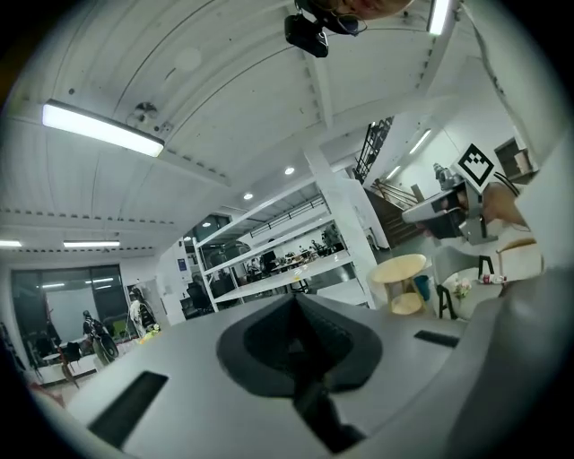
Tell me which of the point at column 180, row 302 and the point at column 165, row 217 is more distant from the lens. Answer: point at column 180, row 302
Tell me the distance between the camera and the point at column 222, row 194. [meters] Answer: 2.40
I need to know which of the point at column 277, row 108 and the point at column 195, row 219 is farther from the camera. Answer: point at column 195, row 219
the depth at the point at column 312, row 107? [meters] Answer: 1.48
